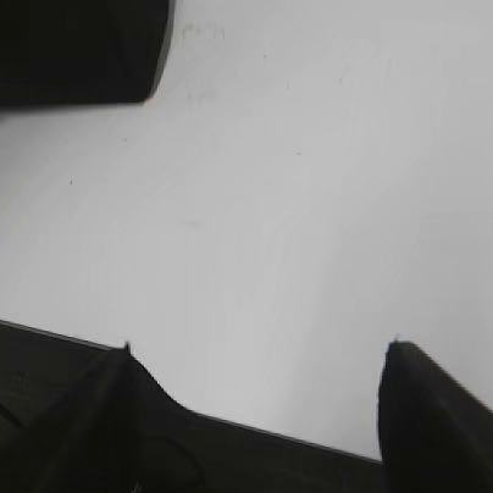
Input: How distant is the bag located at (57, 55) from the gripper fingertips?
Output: From the end effector fingertips to the bag located at (57, 55) it is 32.4 cm.
